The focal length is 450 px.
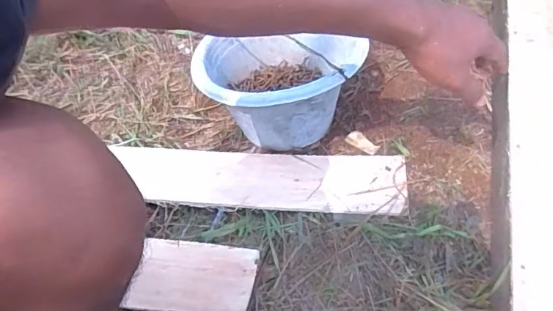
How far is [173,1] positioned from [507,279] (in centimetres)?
47.3

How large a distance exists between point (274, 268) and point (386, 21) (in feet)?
1.25

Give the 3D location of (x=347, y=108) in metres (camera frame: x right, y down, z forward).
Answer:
(0.122, -0.082, 0.773)

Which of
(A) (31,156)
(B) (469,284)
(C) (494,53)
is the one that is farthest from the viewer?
(B) (469,284)

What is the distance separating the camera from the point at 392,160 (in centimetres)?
69.5

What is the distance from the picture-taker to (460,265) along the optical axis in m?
0.60

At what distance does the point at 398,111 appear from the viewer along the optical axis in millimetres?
761

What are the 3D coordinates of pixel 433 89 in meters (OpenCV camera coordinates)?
(0.275, -0.115, 0.785)

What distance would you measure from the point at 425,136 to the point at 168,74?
50.7 centimetres

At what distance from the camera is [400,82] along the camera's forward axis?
31.94 inches

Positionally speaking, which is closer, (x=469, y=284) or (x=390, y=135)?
(x=469, y=284)

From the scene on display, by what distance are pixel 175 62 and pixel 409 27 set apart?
0.62 m

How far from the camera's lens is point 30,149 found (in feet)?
0.67

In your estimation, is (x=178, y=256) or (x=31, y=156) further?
(x=178, y=256)

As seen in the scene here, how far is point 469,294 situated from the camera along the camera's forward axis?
581mm

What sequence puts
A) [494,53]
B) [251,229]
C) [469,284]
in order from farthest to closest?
[251,229] → [469,284] → [494,53]

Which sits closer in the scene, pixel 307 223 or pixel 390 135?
pixel 307 223

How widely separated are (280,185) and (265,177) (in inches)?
1.06

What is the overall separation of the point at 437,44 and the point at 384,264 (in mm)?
336

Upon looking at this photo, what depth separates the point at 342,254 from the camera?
24.73 inches

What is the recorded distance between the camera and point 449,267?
60.1 centimetres

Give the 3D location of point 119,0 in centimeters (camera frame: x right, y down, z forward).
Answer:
(-10.2, -10.1, 29.2)

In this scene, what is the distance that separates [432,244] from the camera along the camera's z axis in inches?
24.04
